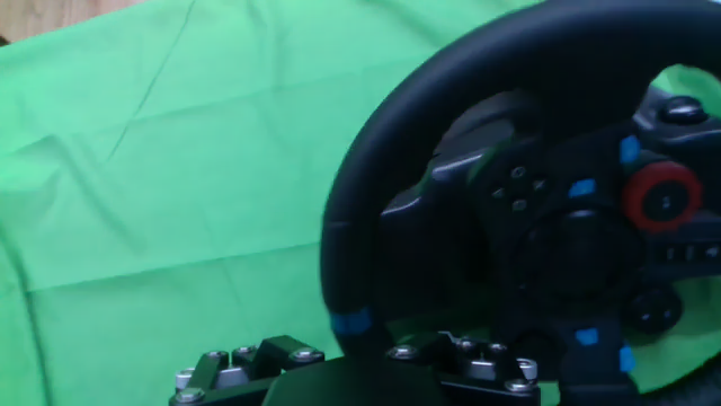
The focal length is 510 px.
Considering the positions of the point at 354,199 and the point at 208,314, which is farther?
the point at 208,314

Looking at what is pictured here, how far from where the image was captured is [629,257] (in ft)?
0.887

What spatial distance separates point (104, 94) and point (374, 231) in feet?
1.658

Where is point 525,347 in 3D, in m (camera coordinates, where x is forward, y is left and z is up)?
(0.295, -0.093, -0.086)

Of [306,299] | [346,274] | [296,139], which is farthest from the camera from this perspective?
[296,139]

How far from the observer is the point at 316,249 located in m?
0.491

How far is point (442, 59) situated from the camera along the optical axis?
0.717ft

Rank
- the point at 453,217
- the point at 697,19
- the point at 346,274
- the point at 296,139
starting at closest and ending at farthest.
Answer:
the point at 697,19
the point at 346,274
the point at 453,217
the point at 296,139

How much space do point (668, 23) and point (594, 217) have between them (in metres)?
0.098

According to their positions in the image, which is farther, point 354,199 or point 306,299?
point 306,299

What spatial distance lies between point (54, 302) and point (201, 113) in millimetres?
249

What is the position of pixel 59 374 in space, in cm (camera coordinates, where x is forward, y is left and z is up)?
(49.6, 29.6, -17.1)

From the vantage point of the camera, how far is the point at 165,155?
56.9 centimetres

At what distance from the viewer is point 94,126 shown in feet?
1.977

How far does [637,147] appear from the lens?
0.786 ft

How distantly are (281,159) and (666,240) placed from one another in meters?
0.370

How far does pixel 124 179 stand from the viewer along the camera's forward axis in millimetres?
567

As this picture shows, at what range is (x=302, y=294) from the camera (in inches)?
18.73

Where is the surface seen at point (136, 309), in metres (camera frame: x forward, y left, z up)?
(0.505, 0.224, -0.110)

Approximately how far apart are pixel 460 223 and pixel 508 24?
15.3 cm

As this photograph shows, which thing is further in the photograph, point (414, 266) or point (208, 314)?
point (208, 314)

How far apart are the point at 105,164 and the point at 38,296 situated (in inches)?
6.10

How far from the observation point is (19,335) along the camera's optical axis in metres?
0.515
